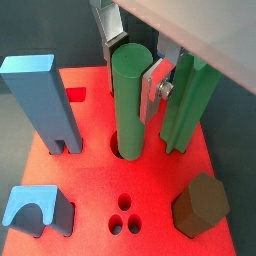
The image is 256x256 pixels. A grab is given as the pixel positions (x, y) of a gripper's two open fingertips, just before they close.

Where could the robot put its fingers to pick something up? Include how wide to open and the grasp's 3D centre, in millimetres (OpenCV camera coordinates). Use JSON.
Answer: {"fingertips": [[177, 179], [215, 245]], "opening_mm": 52, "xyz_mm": [67, 59, 149]}

